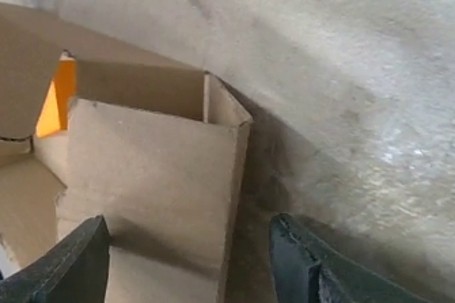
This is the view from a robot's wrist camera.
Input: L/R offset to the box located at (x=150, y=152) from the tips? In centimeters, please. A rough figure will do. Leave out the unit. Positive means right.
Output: -1
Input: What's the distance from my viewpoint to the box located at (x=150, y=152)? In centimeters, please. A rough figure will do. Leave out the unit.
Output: 14
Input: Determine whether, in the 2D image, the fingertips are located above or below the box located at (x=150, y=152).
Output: below
